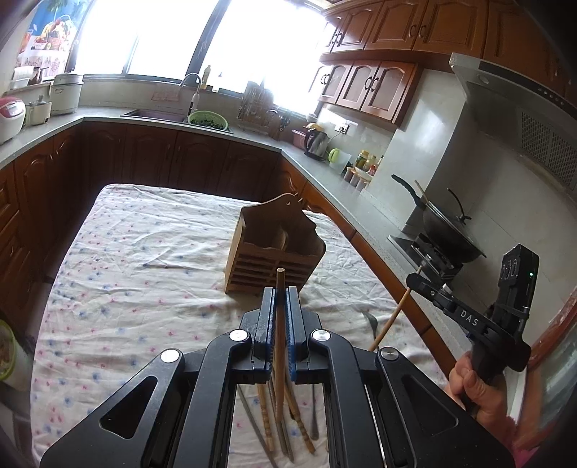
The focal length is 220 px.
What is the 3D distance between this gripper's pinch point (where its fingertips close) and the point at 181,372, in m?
0.079

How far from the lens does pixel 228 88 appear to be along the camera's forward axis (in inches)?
66.07

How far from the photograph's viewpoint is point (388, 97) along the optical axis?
3.175 feet

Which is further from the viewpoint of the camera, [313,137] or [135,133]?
[313,137]

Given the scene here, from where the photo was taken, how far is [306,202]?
3.789ft

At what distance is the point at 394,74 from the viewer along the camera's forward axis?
902mm

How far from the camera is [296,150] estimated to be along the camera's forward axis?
165.3 cm

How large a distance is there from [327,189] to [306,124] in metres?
1.263

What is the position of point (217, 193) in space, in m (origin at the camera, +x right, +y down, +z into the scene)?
(-0.428, -0.306, 1.533)

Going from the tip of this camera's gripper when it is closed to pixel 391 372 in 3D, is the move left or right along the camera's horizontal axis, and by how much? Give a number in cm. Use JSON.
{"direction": "right", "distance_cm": 3.7}

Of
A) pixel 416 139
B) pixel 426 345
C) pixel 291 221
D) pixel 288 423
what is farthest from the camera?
pixel 416 139

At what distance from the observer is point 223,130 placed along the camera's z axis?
4.651 ft

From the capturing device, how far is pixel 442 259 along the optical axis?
677 mm

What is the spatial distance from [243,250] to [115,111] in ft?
5.504

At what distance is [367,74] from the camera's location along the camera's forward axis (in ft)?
3.594

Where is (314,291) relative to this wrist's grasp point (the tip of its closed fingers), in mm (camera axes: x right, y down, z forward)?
(82, 87, 347)

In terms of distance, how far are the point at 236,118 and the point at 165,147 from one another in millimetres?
737

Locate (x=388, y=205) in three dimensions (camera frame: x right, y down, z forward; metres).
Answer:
(0.567, -0.157, 1.037)

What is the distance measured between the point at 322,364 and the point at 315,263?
31.8 centimetres

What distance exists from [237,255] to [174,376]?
0.290m

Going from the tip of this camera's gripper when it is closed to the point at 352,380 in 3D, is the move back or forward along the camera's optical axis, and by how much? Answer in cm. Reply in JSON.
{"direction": "back", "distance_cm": 7.6}

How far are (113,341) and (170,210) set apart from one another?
0.372 meters

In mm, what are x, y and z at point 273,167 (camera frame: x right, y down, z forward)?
(-26, -490, 1526)

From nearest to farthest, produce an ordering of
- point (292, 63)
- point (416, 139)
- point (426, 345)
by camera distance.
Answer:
point (426, 345) < point (416, 139) < point (292, 63)

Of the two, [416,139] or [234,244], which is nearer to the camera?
[234,244]

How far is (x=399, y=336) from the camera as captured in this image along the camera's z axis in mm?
437
